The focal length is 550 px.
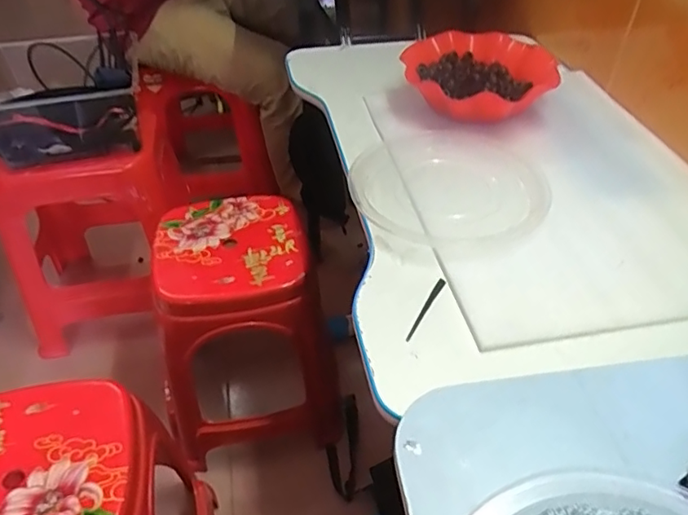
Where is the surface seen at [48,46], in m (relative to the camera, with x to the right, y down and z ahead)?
(-0.643, -0.459, 1.207)

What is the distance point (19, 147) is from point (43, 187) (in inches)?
3.41

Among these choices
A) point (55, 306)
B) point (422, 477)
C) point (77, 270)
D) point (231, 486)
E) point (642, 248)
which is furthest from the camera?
point (77, 270)

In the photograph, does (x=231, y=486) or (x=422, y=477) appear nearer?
(x=422, y=477)

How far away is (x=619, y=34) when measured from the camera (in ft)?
2.802

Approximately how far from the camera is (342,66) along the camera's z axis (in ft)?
3.179

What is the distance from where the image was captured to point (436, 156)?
2.303 feet

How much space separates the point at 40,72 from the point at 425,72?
2.945ft

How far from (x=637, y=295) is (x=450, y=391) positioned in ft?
0.913

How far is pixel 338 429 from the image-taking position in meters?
1.135

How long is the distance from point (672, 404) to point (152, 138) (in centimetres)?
100.7

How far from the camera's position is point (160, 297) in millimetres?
884

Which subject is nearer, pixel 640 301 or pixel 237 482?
pixel 640 301

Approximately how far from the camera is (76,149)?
1.094 meters

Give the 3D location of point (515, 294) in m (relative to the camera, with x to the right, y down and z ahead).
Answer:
(0.174, 0.038, 0.562)

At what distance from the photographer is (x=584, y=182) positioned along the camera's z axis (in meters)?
0.688

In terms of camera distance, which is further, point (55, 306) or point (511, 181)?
point (55, 306)

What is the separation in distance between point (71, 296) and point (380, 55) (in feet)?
2.862

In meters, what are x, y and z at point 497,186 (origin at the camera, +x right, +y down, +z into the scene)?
(0.181, -0.084, 0.655)

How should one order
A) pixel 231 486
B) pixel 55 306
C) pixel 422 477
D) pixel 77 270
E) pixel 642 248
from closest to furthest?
pixel 422 477, pixel 642 248, pixel 231 486, pixel 55 306, pixel 77 270

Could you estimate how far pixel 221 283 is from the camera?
89.3 cm

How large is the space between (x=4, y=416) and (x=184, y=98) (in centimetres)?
146.9

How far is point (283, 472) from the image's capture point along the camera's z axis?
3.623 ft
